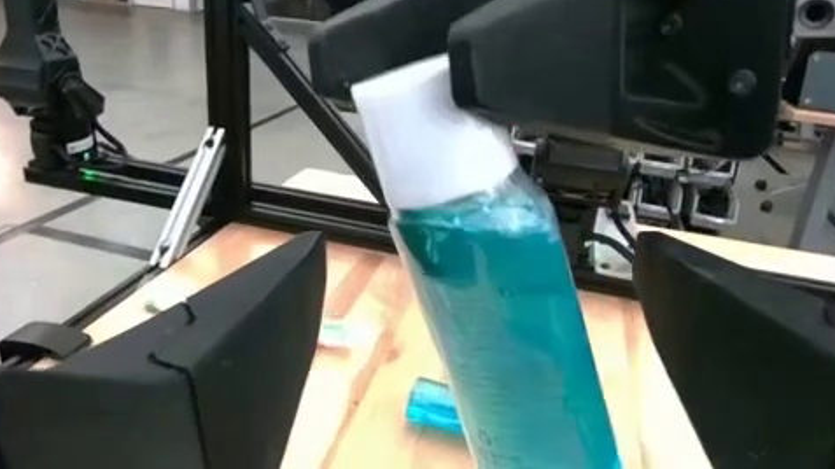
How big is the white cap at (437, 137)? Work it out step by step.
Actual size ≈ 2.1 cm
Edge pixels: (414, 63), (457, 198)
Apparent size = √((457 − 414)² + (198 − 63)²) = 142 px
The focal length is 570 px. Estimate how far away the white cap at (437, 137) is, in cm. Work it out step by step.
Depth = focal length × actual size / apparent size = 570 × 2.1 / 142 = 8.4 cm
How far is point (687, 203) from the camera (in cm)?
202.5
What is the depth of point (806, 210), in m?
2.242
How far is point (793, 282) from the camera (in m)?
0.558
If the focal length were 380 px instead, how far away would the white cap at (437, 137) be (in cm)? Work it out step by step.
Depth = focal length × actual size / apparent size = 380 × 2.1 / 142 = 5.6 cm
